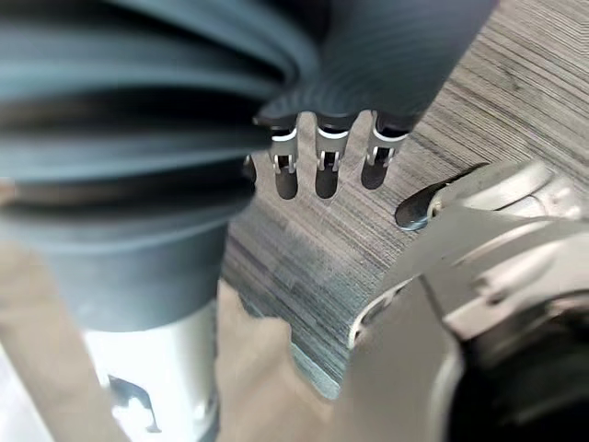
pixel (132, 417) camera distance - 73 millimeters
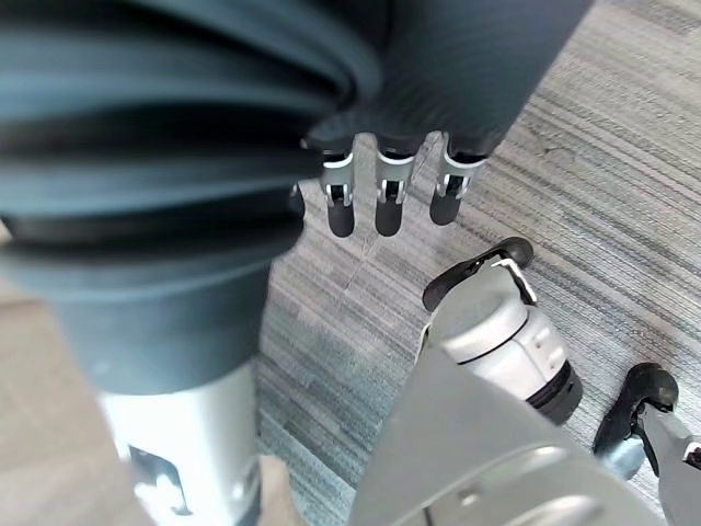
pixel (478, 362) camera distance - 234 millimeters
